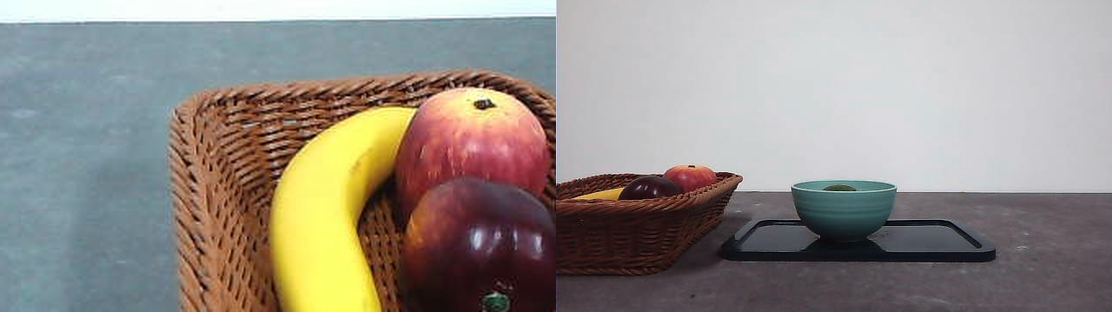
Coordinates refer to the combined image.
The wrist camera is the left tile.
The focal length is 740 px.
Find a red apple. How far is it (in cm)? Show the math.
Position in the image: (473, 139)
Edge pixels: (398, 154), (544, 135)
Size in pixels = √((544 − 398)² + (154 − 135)²) = 147 px
Physical size ≈ 6.5 cm
Distance = focal length × physical size ÷ size in pixels = 740 × 6.5 ÷ 147 = 32.7 cm
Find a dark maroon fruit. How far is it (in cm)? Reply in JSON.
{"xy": [487, 259], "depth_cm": 27.0}
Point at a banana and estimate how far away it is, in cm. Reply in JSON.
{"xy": [324, 239], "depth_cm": 29.2}
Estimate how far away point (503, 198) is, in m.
0.281
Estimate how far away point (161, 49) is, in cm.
61.8
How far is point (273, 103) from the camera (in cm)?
38.7
